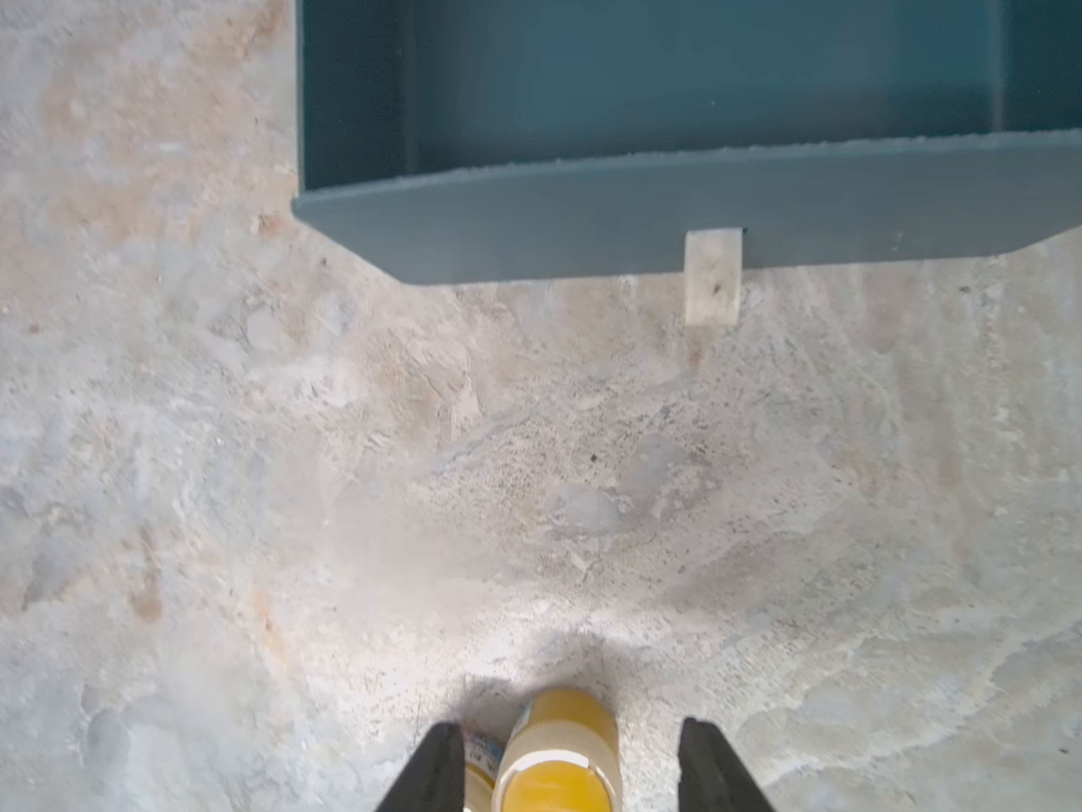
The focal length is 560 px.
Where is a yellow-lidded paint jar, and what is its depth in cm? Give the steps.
Location: (558, 788)
Opposite edges: (497, 784), (621, 784)
Size in the image = 621 - 497 = 124 px
Real size ≈ 3.2 cm
Distance from the camera = focal length * real size / size in the image = 560 * 3.2 / 124 = 14.5 cm
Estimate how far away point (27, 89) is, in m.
0.19
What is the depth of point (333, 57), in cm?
13.3
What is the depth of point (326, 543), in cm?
18.1
